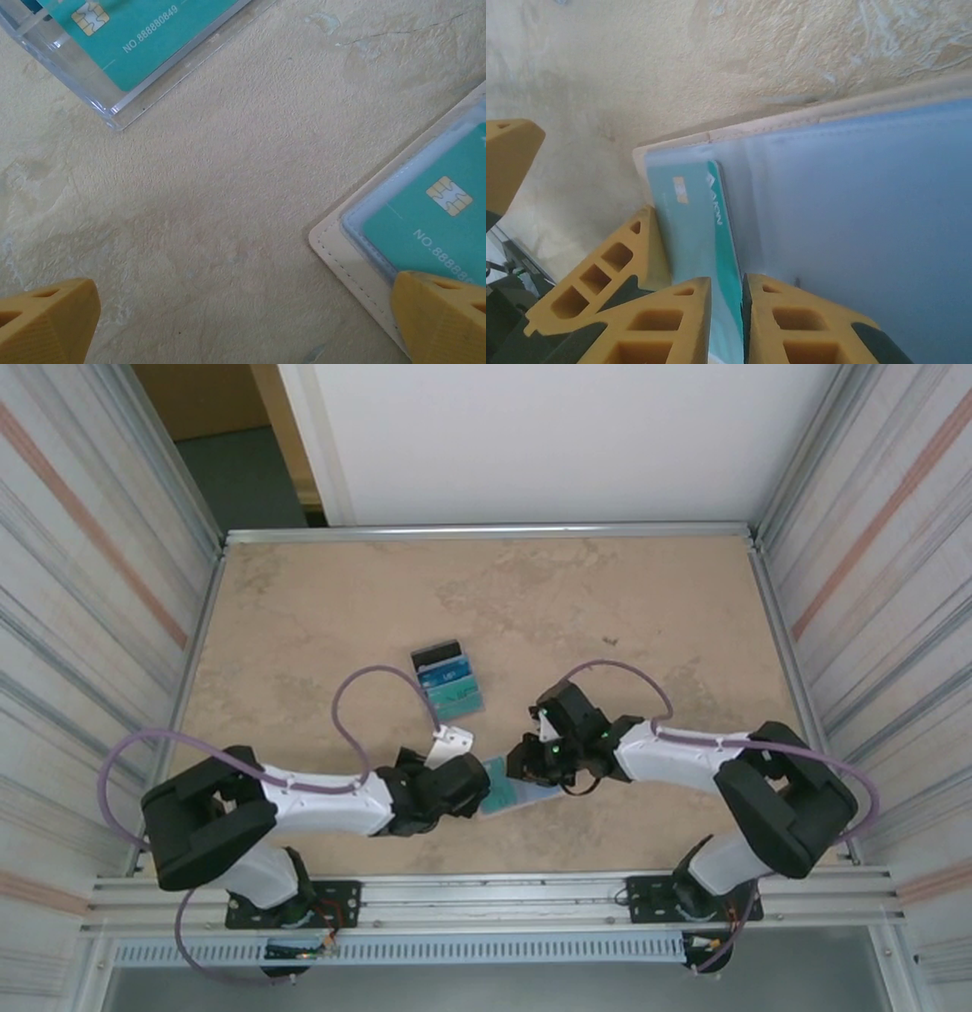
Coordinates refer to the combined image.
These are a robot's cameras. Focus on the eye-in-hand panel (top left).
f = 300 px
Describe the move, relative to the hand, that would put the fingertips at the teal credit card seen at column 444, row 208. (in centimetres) To get to the teal credit card seen at column 444, row 208: 6.6 cm right, 2.2 cm up and 1.3 cm forward.
